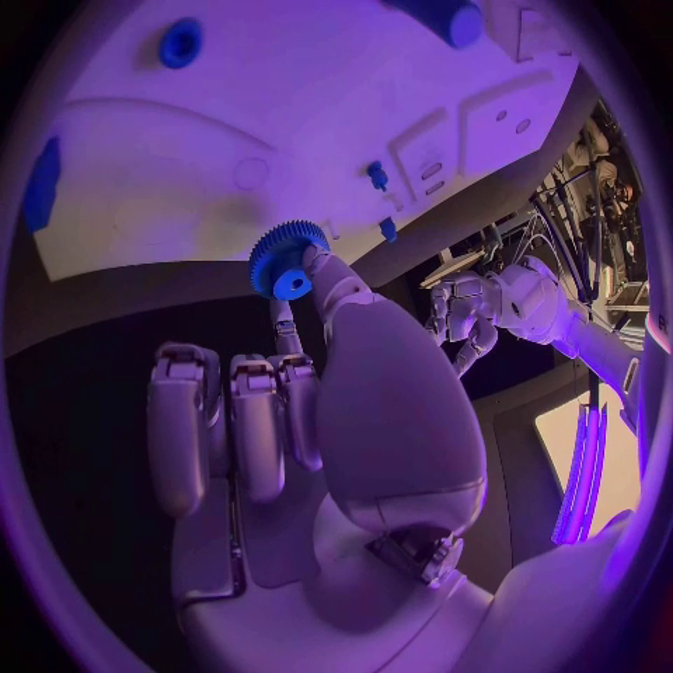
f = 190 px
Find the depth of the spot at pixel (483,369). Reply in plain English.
The spot at pixel (483,369) sits about 2311 mm away.

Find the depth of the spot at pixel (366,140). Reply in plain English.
The spot at pixel (366,140) sits about 108 mm away.

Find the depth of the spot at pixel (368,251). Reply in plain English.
The spot at pixel (368,251) sits about 341 mm away.

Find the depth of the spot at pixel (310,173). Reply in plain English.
The spot at pixel (310,173) sits about 121 mm away.

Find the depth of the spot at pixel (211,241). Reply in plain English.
The spot at pixel (211,241) sits about 136 mm away.

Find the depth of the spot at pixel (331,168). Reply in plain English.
The spot at pixel (331,168) sits about 125 mm away.

